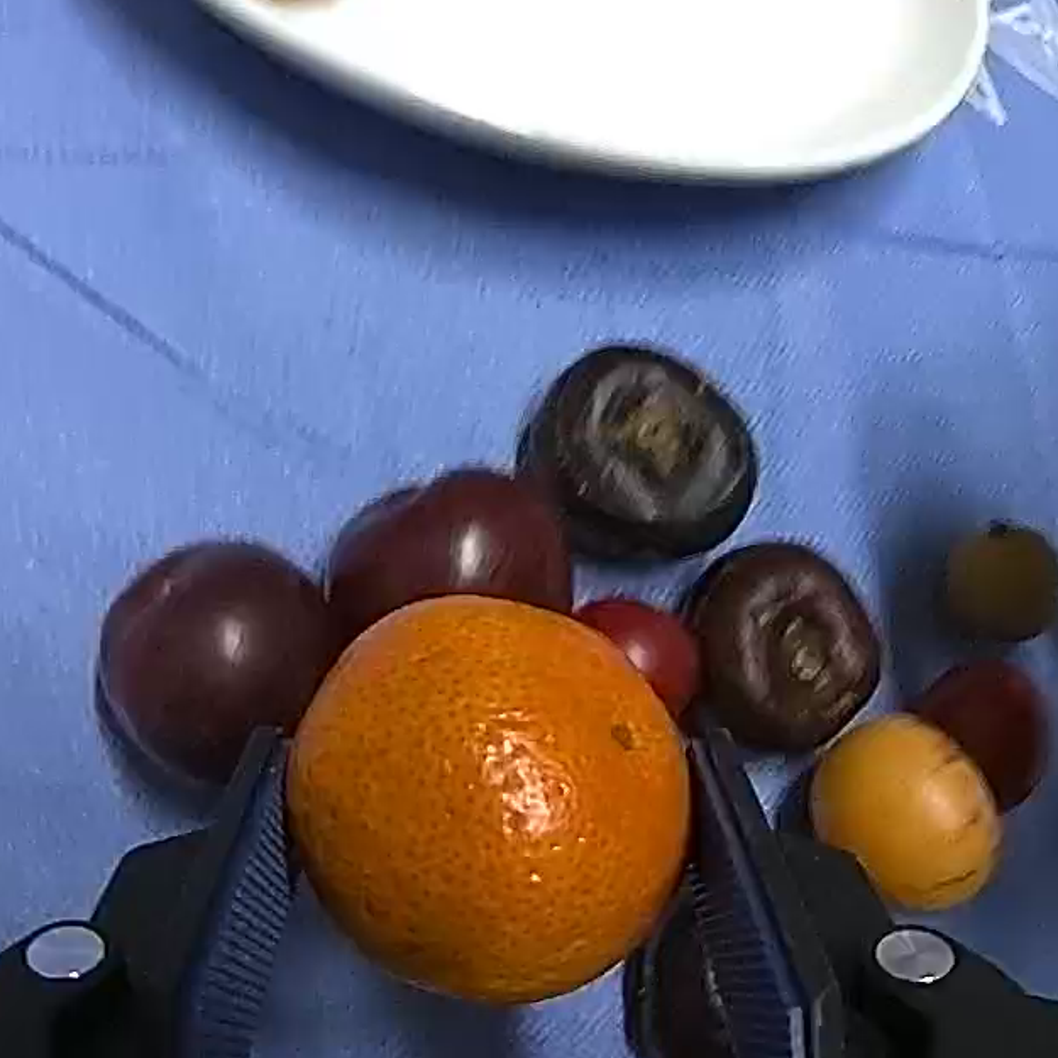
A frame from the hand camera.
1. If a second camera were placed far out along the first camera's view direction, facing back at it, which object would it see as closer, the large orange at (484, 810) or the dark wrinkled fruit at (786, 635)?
the dark wrinkled fruit
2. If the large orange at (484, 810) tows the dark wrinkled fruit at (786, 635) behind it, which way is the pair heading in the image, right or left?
left
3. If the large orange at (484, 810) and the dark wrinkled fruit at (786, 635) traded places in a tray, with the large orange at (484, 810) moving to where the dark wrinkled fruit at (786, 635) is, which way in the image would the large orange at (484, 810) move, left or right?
right
